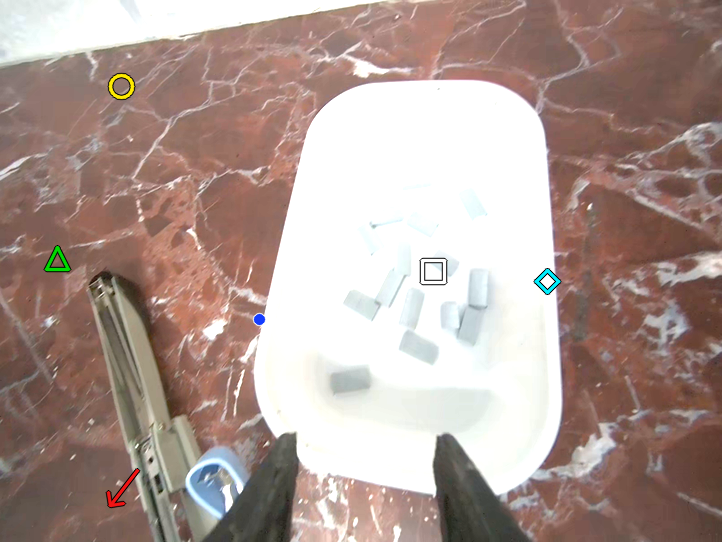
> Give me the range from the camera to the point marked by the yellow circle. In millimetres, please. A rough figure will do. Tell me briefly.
The camera is 393 mm from the point marked by the yellow circle.
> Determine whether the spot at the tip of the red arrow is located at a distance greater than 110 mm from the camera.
yes
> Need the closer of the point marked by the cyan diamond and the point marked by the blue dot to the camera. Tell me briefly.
The point marked by the cyan diamond, it seems.
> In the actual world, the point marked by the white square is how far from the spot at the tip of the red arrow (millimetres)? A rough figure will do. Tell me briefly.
Straight line: 298 mm.
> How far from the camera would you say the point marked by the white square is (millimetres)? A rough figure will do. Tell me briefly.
Roughly 244 mm.
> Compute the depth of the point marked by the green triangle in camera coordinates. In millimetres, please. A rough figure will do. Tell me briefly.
Estimated at 316 mm.
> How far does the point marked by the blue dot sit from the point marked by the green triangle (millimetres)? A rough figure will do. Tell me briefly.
240 mm
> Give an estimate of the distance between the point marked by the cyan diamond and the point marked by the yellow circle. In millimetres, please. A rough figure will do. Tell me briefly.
519 mm
